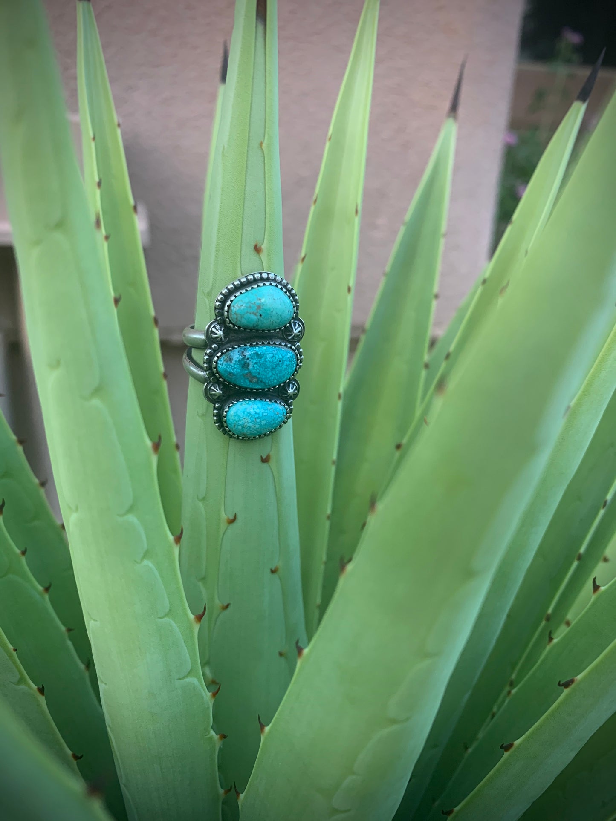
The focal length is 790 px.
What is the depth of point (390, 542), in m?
0.135
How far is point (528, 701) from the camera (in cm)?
19.6
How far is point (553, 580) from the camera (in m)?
0.236
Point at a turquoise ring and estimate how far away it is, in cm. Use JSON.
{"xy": [250, 356], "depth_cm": 18.4}
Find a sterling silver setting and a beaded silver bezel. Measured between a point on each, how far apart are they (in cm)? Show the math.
Sterling silver setting: at (236, 338), depth ≈ 18.4 cm
Beaded silver bezel: at (257, 343), depth ≈ 18.5 cm
Offset in the image plane ≈ 0.5 cm
Depth offset = 18.5 − 18.4 = 0.1 cm
Total distance = √(offset in the image plane² + depth offset²) = √(0.5² + 0.1²) = 0.5 cm
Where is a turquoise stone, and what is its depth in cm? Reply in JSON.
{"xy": [257, 366], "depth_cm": 18.5}
